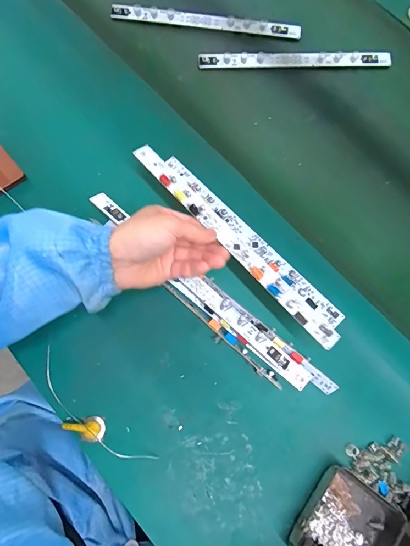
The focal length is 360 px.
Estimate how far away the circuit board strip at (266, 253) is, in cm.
43.7
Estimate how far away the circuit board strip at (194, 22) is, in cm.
54.5
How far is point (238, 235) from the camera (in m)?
0.36
